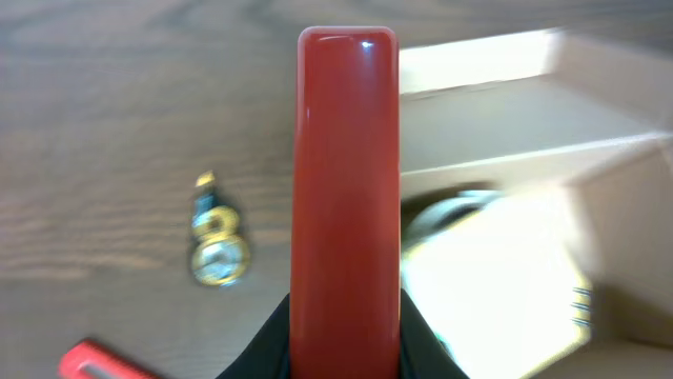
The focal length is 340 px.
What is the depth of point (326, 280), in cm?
6.2
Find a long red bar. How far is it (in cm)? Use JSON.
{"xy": [344, 291], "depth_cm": 6.2}
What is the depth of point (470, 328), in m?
0.18
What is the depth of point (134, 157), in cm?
30.8
